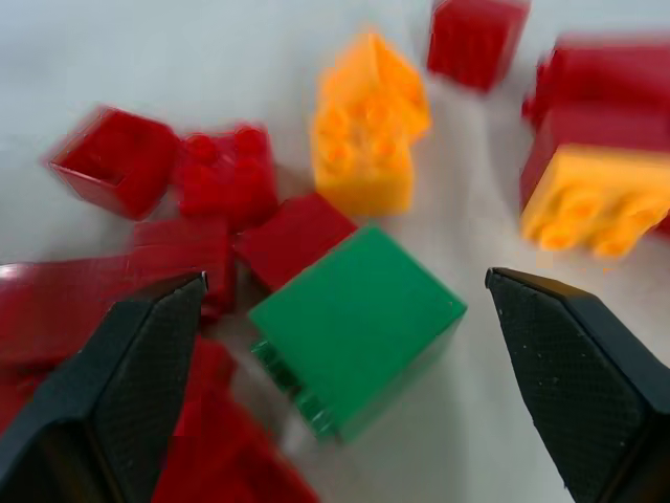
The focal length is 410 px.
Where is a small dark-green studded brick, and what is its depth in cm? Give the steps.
Location: (356, 328)
Endpoints: (284, 392), (416, 262)
Span in pixels = sqrt((416 - 284)^2 + (392 - 262)^2) = 185 px
Actual span: about 4.5 cm
Distance from the camera = focal length * actual span / span in pixels = 410 * 4.5 / 185 = 10.0 cm
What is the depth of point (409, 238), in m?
0.14
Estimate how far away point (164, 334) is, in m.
0.07
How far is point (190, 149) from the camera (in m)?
0.14
